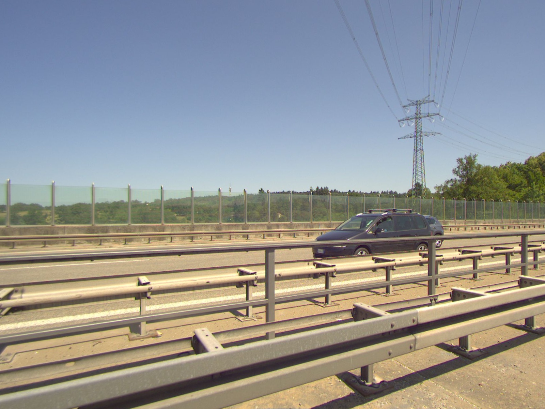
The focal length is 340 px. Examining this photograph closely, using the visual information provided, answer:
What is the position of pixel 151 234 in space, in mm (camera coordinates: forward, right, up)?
(21215, -7482, -1789)

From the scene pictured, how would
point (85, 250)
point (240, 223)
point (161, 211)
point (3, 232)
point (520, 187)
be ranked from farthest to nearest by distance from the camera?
point (520, 187) > point (240, 223) > point (161, 211) > point (3, 232) > point (85, 250)

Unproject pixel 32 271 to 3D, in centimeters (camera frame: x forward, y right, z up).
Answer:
(959, -661, -178)

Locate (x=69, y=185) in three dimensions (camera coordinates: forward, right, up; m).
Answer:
(20.35, -11.88, 1.08)

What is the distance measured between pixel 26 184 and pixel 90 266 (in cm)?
1281

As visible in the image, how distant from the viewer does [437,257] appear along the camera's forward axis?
6.36 m

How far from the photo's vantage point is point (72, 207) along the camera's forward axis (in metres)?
20.4

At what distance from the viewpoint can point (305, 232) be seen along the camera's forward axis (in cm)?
2790

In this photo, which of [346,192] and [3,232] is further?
[346,192]

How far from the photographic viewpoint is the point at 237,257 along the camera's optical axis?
40.3ft

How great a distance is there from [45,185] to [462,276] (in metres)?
21.6

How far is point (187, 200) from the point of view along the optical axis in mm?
23824

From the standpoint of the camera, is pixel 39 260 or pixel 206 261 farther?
pixel 39 260

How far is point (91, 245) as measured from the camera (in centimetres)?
1916

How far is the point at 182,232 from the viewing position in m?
22.1

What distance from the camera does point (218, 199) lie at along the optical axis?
80.6ft

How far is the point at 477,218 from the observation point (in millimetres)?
39826

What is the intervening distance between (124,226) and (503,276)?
803 inches

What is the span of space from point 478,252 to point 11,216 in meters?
22.4

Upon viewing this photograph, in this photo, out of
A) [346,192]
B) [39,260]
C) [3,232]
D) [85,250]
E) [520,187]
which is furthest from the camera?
[520,187]

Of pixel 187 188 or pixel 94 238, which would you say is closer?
pixel 94 238

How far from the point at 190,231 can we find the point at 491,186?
252ft

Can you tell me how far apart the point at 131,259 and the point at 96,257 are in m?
1.59
